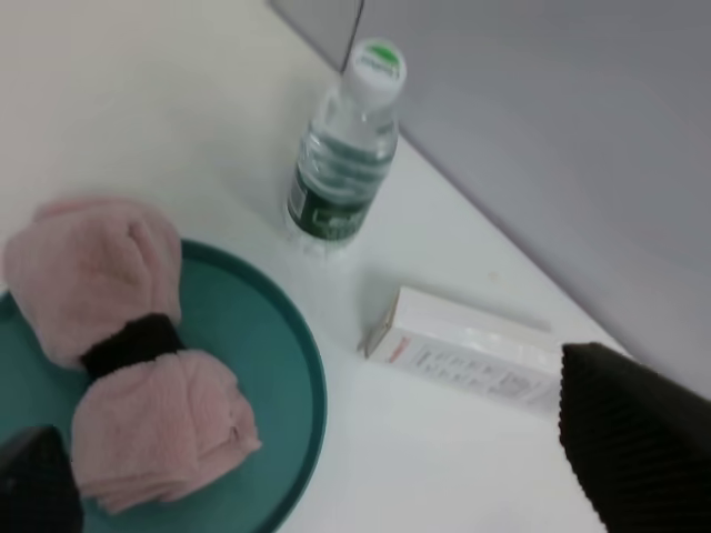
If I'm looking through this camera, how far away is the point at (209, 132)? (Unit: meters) 0.553 m
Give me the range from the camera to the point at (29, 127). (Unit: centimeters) 50.9 cm
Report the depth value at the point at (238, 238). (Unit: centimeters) 51.5 cm
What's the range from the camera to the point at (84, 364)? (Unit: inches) 15.1 in
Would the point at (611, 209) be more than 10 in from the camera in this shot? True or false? true
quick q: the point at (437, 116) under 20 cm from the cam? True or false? false
